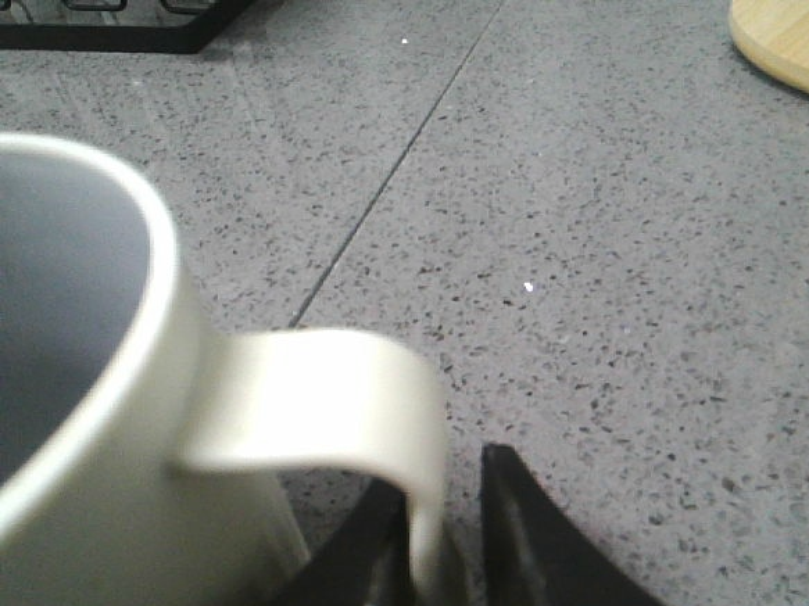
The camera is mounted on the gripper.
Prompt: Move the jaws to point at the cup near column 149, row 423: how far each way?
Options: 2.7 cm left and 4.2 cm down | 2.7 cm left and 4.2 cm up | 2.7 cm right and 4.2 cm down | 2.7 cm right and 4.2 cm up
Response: 2.7 cm left and 4.2 cm up

